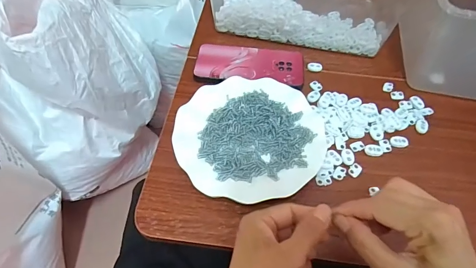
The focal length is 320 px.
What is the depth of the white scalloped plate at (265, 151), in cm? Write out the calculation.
Edge pixels: (172, 142), (327, 143)
True size ≈ 19.8 cm
Size in the image = √((327 - 172)² + (143 - 142)²) = 155 px
Distance from the camera = focal length × true size / size in the image = 320 × 19.8 / 155 = 40.9 cm
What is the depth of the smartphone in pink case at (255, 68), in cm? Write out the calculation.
Edge pixels: (196, 60), (304, 70)
True size ≈ 16.6 cm
Size in the image = √((304 - 196)² + (70 - 60)²) = 108 px
Distance from the camera = focal length × true size / size in the image = 320 × 16.6 / 108 = 49.2 cm
